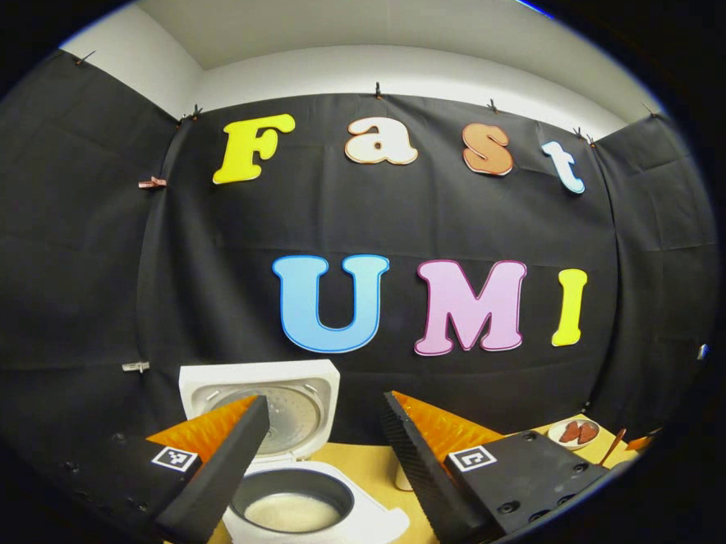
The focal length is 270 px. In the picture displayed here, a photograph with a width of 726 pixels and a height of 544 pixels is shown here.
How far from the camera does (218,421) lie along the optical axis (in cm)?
9.2

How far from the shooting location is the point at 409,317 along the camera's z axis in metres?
0.711

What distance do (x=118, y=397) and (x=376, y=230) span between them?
102.5 centimetres

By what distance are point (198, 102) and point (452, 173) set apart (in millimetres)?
1189

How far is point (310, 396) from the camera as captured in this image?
357 mm

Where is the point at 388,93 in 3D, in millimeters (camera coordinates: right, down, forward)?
(136, -802, 816)

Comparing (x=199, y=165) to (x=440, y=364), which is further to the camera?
(x=199, y=165)

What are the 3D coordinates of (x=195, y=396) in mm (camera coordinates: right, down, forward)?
(-213, 190, 258)

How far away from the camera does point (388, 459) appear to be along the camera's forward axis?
56.0cm

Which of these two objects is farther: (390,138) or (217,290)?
(390,138)

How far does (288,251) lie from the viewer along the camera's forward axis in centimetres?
73.3

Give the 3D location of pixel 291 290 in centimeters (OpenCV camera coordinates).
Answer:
(-20.1, 5.8, 71.7)

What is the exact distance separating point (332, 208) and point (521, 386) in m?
0.883

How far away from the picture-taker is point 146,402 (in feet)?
1.845

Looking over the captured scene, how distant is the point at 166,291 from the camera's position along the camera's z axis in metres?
0.689

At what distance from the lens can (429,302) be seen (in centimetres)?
71.2

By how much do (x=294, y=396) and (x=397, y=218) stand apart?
0.597 meters

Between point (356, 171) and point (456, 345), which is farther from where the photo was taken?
point (356, 171)

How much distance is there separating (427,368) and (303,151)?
86.2 centimetres

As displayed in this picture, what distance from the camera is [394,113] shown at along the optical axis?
80.8 centimetres

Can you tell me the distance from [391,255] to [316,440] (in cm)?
55.3
